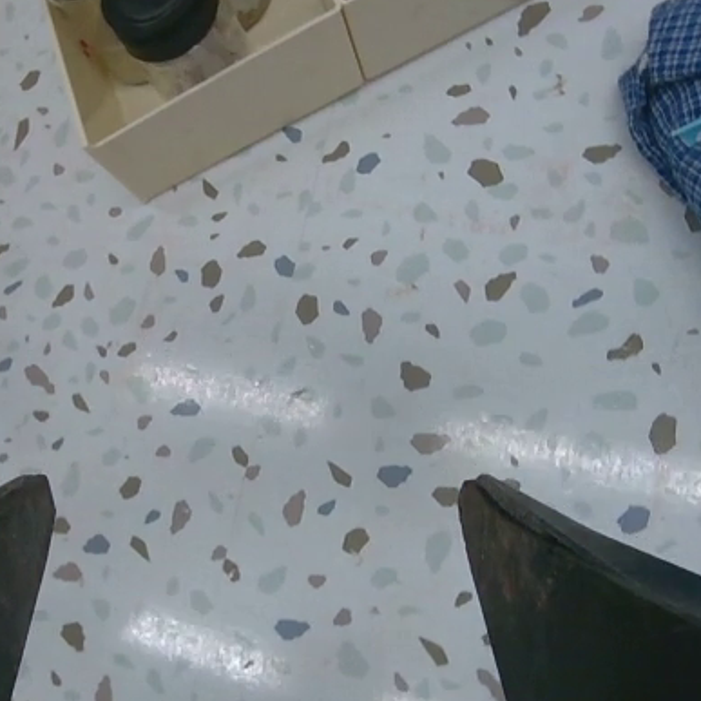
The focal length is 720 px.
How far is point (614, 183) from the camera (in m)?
0.39
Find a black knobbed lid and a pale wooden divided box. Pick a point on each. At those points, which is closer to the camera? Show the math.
Black knobbed lid: pixel (162, 2), depth ≈ 37.4 cm
Pale wooden divided box: pixel (154, 144), depth ≈ 43.8 cm
Comparison: 37.4 < 43.8
Closer: black knobbed lid
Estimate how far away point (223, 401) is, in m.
0.44
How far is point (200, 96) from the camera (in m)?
0.41
